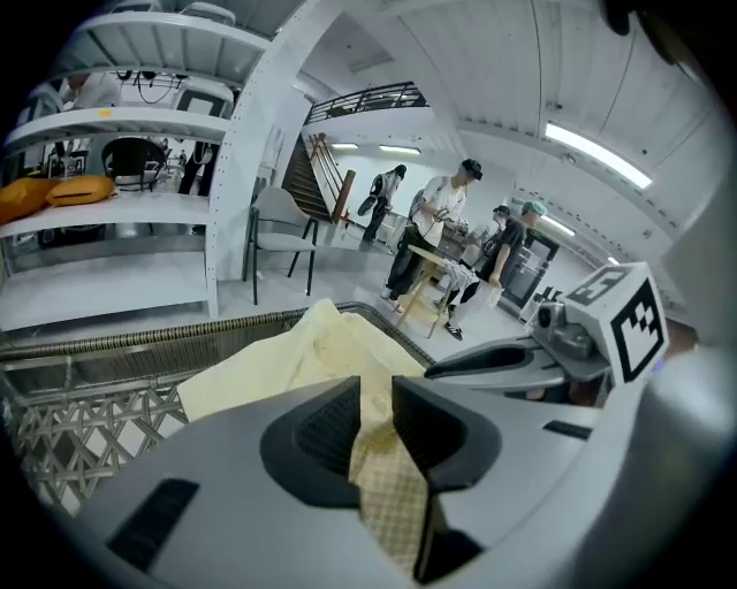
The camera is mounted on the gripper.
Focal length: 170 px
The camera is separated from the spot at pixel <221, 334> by 16.7 cm.
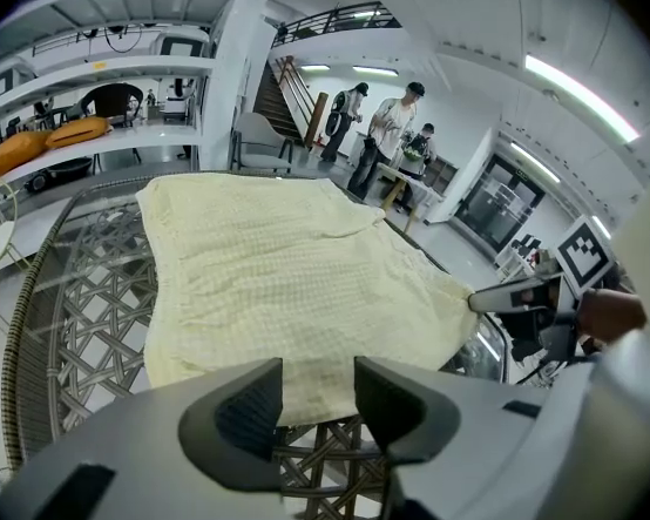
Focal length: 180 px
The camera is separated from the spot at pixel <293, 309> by 12.6 cm.
